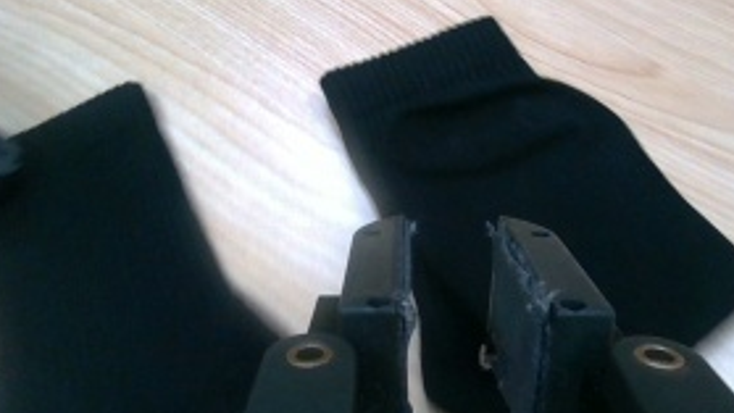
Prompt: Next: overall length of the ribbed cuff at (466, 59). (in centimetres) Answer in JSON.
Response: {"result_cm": 7.2}

